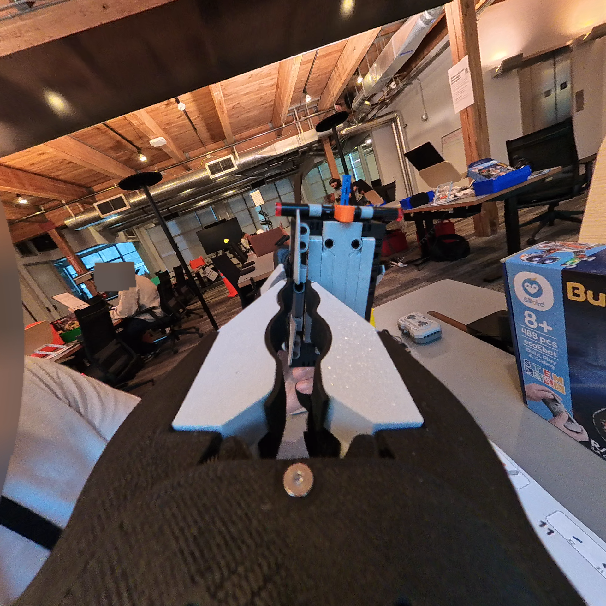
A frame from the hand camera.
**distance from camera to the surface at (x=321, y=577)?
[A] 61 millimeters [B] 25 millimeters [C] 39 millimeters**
[C]

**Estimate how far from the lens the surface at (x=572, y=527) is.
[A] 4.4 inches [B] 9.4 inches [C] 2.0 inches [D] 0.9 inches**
[B]

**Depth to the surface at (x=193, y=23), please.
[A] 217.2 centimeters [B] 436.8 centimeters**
[A]

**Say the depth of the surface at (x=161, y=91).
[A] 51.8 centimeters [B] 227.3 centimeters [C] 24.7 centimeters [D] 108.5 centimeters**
[B]

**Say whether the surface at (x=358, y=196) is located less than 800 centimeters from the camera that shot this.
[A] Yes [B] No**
[A]

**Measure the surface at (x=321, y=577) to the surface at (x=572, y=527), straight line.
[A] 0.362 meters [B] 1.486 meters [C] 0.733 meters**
[A]

